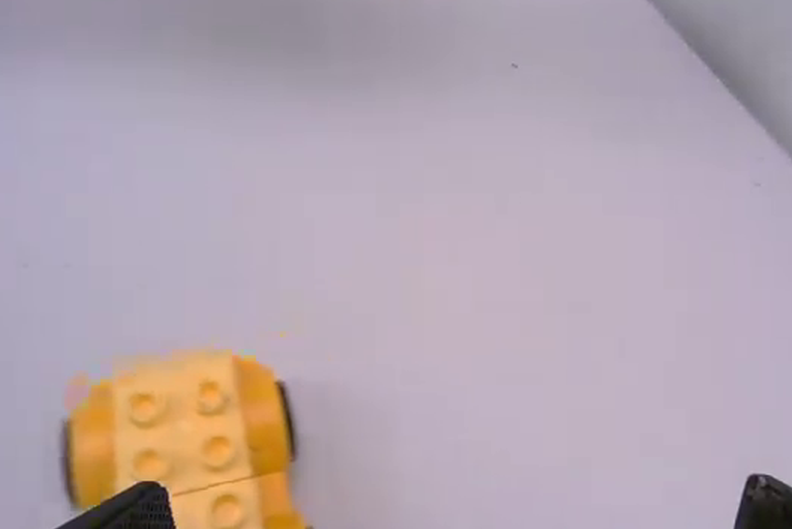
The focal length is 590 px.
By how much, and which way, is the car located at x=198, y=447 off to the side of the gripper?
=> 6.6 centimeters to the left.
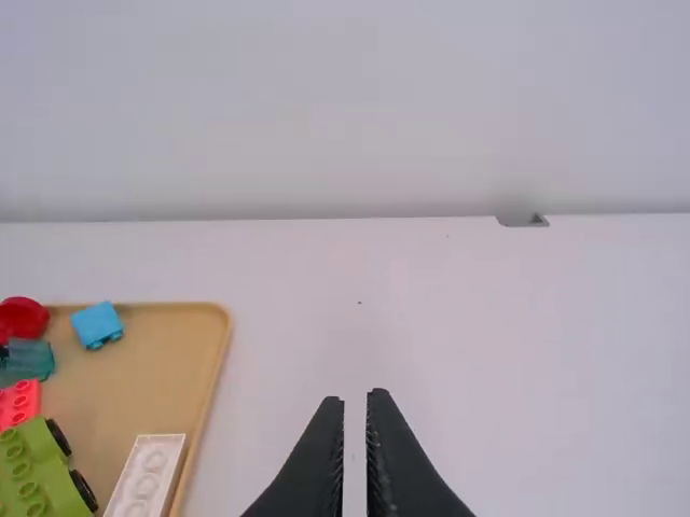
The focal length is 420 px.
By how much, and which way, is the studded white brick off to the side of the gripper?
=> 12.8 centimeters to the left.
